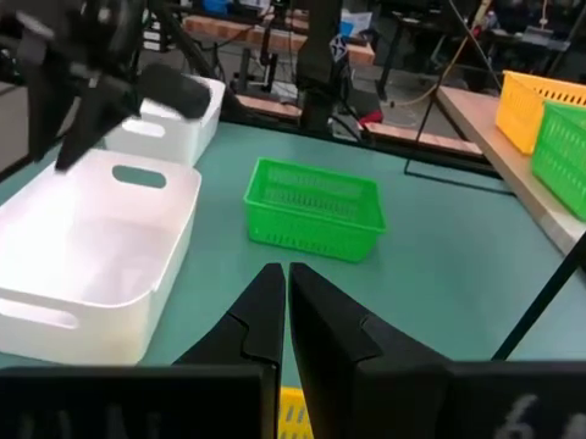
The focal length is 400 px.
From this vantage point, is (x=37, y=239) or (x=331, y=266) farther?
(x=331, y=266)

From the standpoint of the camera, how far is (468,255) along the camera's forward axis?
1.672ft

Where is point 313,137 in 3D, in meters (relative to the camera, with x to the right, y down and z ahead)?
(0.034, -0.147, 0.718)

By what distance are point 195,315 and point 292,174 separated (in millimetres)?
227

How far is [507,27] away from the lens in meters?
3.762

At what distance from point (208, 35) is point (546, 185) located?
1565 mm

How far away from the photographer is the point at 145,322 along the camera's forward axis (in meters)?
0.269

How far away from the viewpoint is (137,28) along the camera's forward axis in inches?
11.39

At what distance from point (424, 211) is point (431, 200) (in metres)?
0.043

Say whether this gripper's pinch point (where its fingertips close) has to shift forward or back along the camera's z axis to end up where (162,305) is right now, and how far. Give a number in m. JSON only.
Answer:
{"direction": "forward", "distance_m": 0.215}

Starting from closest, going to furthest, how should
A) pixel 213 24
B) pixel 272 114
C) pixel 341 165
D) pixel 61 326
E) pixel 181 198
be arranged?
pixel 61 326 < pixel 181 198 < pixel 341 165 < pixel 272 114 < pixel 213 24

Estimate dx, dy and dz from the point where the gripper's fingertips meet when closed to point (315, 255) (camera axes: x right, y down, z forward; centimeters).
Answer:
(2.4, 2.2, 33.8)

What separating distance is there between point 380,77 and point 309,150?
348.5 cm

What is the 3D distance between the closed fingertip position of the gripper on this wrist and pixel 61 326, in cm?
21.0

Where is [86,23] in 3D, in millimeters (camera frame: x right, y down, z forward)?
(-132, -125, 242)

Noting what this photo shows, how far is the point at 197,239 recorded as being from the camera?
426mm

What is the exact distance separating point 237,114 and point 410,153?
0.316m

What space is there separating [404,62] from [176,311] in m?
4.072

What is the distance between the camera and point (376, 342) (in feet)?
0.222

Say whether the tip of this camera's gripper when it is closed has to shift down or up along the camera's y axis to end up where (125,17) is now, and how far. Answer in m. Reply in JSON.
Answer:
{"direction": "up", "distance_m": 0.161}

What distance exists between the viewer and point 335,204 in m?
0.511

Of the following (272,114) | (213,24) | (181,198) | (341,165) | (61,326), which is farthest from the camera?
(213,24)

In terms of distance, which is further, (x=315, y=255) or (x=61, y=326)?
(x=315, y=255)

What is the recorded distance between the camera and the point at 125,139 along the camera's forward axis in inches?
19.81

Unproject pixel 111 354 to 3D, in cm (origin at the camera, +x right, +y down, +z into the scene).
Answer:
(-12.5, 9.3, 26.4)

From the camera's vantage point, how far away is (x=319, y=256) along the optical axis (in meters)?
0.448

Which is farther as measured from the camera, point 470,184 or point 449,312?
point 470,184
